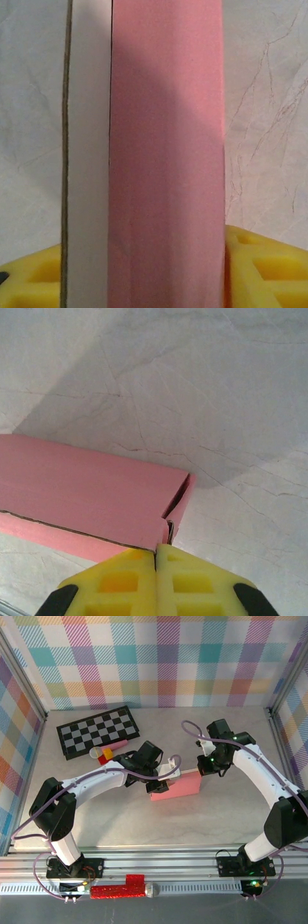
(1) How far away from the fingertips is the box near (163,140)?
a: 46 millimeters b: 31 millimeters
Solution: a
